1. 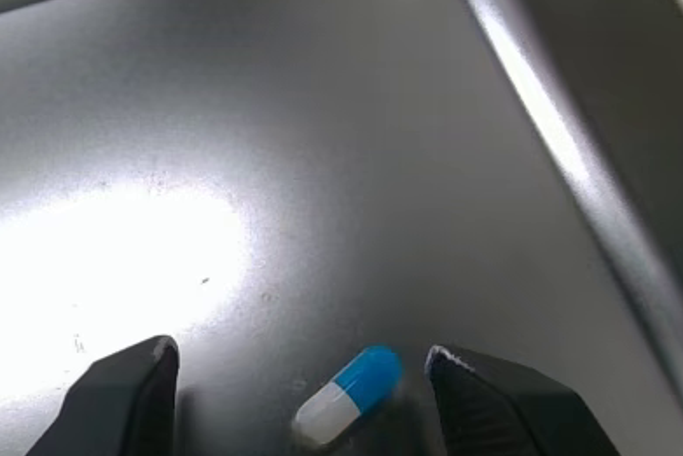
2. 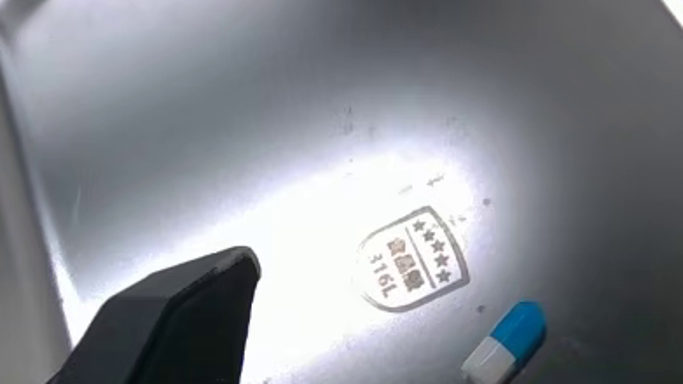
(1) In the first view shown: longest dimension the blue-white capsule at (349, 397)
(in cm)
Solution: It comes to about 2.1 cm.
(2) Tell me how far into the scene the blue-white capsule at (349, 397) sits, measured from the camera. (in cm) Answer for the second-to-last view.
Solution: It's roughly 11.2 cm from the lens.
